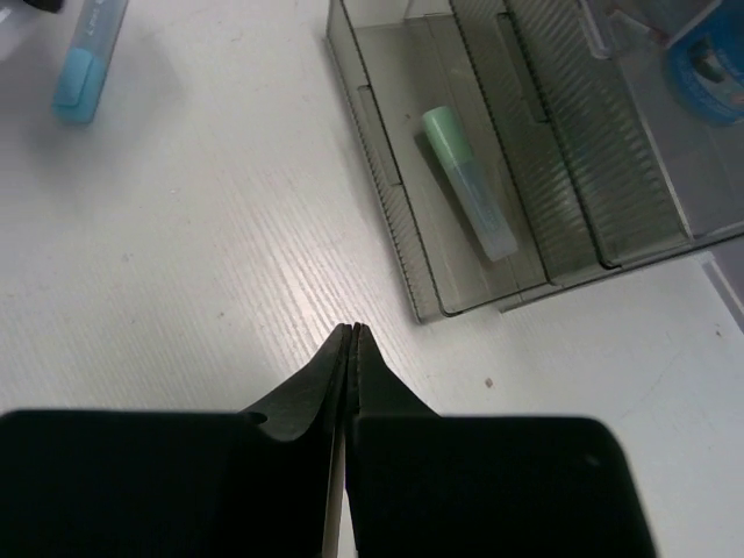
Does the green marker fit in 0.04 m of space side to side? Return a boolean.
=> True
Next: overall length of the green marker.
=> 0.116 m
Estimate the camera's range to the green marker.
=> 0.323 m
